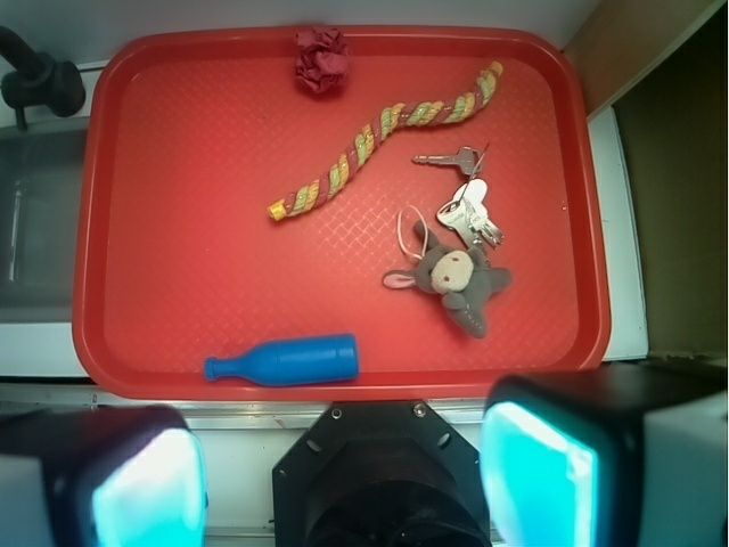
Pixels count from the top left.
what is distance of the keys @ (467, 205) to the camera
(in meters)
0.294 m.

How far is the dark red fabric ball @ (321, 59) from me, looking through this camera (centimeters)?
28.5 cm.

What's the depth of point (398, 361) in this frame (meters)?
0.286 m.

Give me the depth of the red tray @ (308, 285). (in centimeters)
29.1 cm.

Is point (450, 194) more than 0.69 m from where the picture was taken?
No.

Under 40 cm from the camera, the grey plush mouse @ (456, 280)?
Yes.

